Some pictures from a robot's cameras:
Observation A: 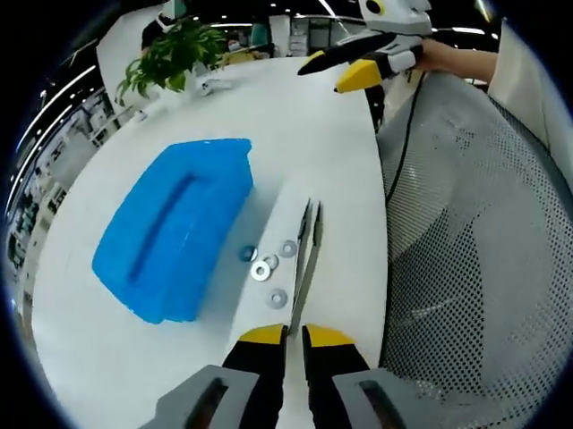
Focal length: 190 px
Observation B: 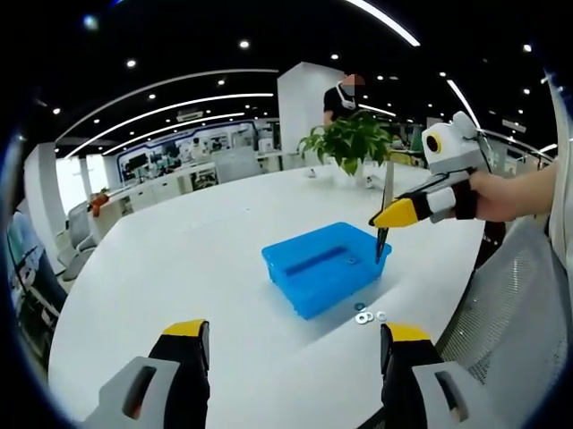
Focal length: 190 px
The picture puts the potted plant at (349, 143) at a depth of fifty-nine centimetres.
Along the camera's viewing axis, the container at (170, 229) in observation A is seventeen centimetres out.
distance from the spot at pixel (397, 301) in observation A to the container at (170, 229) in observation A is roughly twenty-three centimetres
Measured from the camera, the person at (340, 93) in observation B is one hundred twenty-three centimetres away.
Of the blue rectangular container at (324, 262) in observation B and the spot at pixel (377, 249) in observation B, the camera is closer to the spot at pixel (377, 249) in observation B.
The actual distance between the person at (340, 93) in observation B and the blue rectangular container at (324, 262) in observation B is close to one hundred fifty-four centimetres.
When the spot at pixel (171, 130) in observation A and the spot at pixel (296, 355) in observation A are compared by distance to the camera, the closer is the spot at pixel (296, 355) in observation A.
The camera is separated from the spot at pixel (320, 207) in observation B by fifty-seven centimetres.
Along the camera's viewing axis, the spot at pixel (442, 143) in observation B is sixteen centimetres out.
